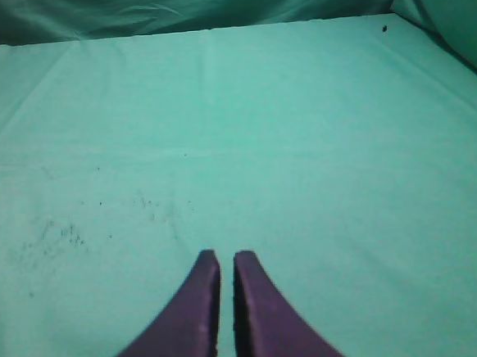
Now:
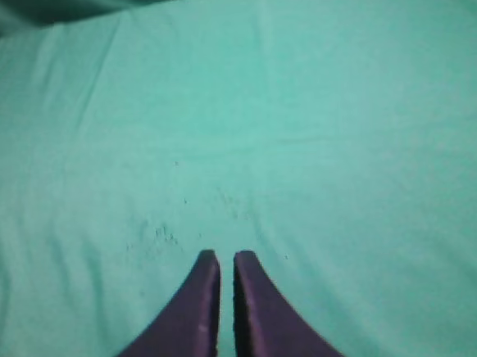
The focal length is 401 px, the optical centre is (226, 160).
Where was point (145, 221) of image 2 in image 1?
[51, 221]
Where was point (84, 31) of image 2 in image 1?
[29, 53]
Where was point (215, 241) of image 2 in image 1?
[126, 242]
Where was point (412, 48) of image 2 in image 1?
[341, 87]
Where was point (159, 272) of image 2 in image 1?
[56, 272]
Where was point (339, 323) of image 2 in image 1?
hidden
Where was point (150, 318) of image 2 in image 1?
[34, 319]
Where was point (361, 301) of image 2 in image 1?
hidden
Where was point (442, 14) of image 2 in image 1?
[369, 64]
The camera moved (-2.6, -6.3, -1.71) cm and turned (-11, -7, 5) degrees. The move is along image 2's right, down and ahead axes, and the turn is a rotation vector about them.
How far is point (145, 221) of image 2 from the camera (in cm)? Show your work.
In image 1: (51, 221)
Lens distortion: small
Without the rotation = (51, 221) rotated by (11, 7, -5) degrees = (111, 155)
Shift in y = 155 - 221 = -66 px
Pixels from centre = 155 - 160 = -5 px
Depth = (focal length * move down - pixels from centre * move ahead) / shift = (401 * (-6.3) - (-5) * (-1.71)) / (-66) = (-2526.3 - 8.55) / (-66) = -2534.85 / (-66) = 38.4 cm
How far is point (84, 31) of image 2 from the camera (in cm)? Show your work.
In image 1: (29, 53)
Lens distortion: small
Without the rotation = (29, 53) rotated by (11, 7, -5) degrees = (64, -10)
Shift in y = -10 - 31 = -41 px
Pixels from centre = -10 - 160 = -170 px
Depth = (focal length * move down - pixels from centre * move ahead) / shift = (401 * (-6.3) - (-170) * (-1.71)) / (-41) = (-2526.3 - 290.7) / (-41) = -2817 / (-41) = 68.7 cm
